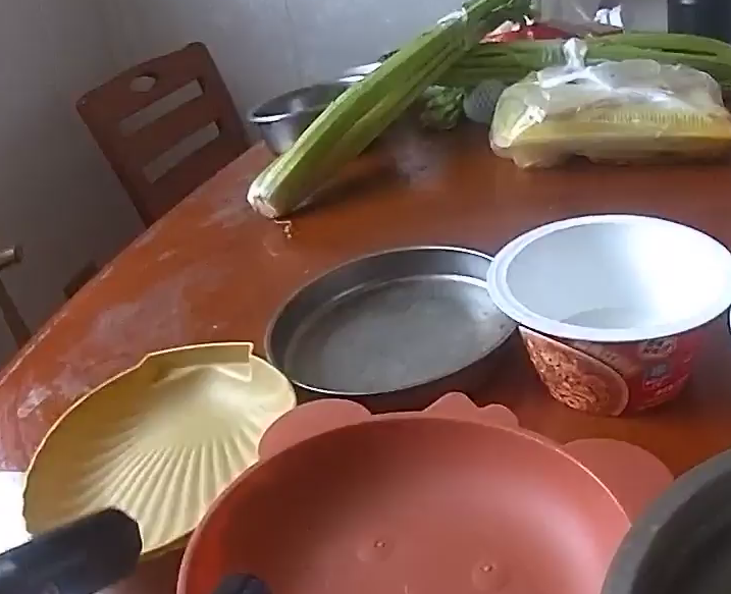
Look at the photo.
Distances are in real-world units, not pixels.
Operator: Pixel (420, 64) and pixel (371, 218): distance?
Robot: 19.8 cm.
Operator: how far is pixel (280, 175) from pixel (223, 397) in real life
Robot: 26.0 cm.
Operator: Distance of pixel (280, 175) from the lens?
Robot: 52.7 cm.
Operator: Is the distance from the camera to pixel (223, 397) smaller than the distance from the camera to pixel (420, 64)? Yes or no?
Robot: Yes.
Operator: i need the depth for pixel (720, 260)
Robot: 23.8 cm.
Operator: Pixel (371, 218): how much farther than pixel (620, 262)?
Robot: 20.5 cm.
Operator: Straight-line distance, pixel (658, 106) to pixel (720, 260)?
Robot: 28.5 cm.
Operator: From the viewpoint of this shot, is pixel (658, 106) under 90 cm away? Yes or no?
Robot: Yes.
